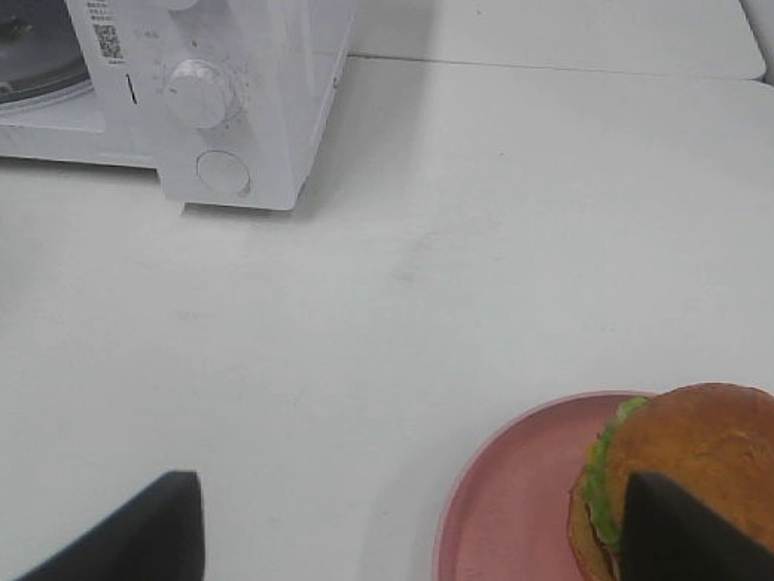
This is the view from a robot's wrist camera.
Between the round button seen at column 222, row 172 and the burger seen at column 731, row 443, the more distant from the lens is the round button.
